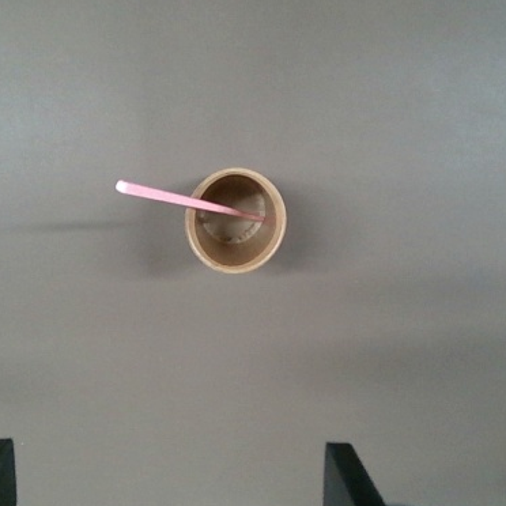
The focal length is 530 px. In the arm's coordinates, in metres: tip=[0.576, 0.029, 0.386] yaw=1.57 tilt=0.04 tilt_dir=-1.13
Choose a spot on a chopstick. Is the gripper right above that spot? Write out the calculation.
Chopstick: pixel (178, 200)
Where the gripper would land: (207, 270)
Offset right in the image ≈ -0.018 m
Offset up in the image ≈ 0.074 m
Image right, in the arm's axes = (cos(yaw), sin(yaw)) = (cos(1.57), sin(1.57)) = (0.001, 1.000)
Image up, in the arm's axes = (-sin(yaw), cos(yaw)) = (-1.000, 0.001)
Move = offset right * image right + offset up * image up = -0.018 * (0.001, 1.000) + 0.074 * (-1.000, 0.001) = (-0.074, -0.018) m
New position = tip + move = (0.576, 0.029) + (-0.074, -0.018) = (0.502, 0.011) m
Length of the move = sqrt((-0.074)^2 + (-0.018)^2) = 0.076 m
Lined up (within 0.02 m)? 0.076 >= 0.02, so no
